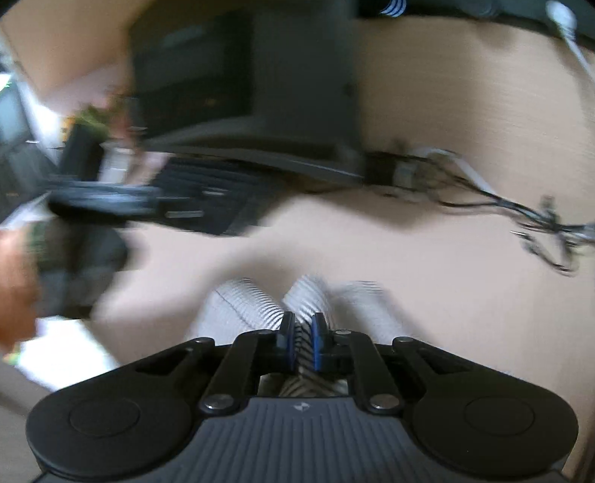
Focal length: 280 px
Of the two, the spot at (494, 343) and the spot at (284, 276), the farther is the spot at (284, 276).
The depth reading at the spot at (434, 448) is 1.4 in.
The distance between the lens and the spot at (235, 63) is 13.0 in.
